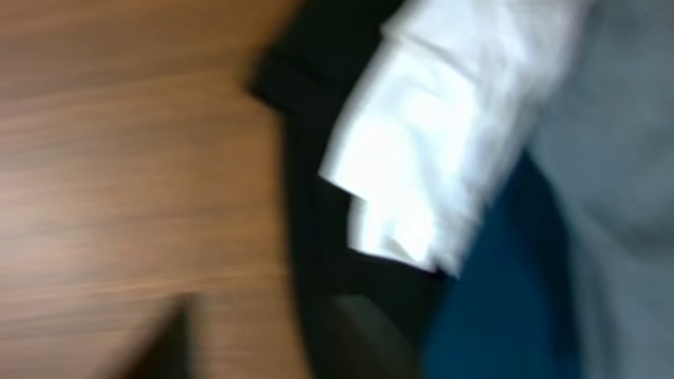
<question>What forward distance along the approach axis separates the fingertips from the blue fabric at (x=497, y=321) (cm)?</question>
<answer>About 13.4 cm.</answer>
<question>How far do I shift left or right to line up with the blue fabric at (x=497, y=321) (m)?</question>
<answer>0.129 m right.</answer>
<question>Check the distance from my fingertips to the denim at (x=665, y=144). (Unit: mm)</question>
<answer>About 281 mm.</answer>
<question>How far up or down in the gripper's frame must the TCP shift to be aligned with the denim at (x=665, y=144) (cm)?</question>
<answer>4.0 cm down.</answer>
